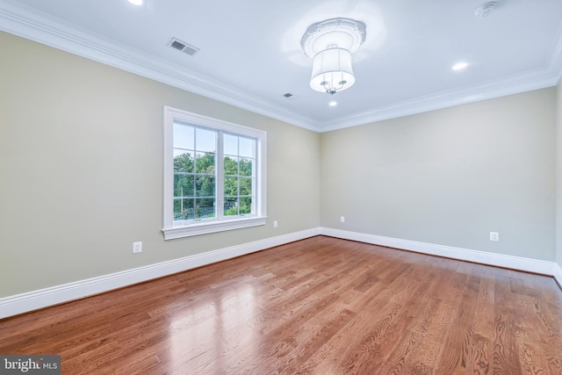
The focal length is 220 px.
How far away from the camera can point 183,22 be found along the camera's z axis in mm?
2023

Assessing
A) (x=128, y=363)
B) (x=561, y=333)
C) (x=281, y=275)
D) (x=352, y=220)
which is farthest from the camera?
(x=352, y=220)

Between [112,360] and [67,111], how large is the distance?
219 centimetres

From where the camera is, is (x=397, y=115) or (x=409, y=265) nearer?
(x=409, y=265)

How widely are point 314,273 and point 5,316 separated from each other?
2.88 meters

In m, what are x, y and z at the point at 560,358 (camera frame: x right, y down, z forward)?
(1.79, 1.10, 1.42)

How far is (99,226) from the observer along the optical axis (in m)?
2.28

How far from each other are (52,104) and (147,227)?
145 centimetres

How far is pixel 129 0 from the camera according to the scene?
1.77 metres

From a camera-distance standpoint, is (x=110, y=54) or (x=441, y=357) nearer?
(x=441, y=357)

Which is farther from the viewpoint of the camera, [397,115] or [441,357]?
[397,115]

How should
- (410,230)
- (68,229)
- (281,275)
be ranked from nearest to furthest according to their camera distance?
(68,229), (281,275), (410,230)

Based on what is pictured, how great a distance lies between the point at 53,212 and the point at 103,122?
0.97 meters

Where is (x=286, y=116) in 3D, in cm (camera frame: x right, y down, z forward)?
(11, -137, 429)

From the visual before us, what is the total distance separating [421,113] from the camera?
3.73 meters

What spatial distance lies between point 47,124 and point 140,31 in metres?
1.21

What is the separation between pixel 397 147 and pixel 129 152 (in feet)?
13.4

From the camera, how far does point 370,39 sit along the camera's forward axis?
7.22 feet

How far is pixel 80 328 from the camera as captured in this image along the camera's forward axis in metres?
1.72

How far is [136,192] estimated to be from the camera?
2525mm

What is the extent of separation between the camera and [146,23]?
203 cm

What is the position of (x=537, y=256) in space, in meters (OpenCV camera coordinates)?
(3.29, 0.88, 2.85)

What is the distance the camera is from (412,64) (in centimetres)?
265
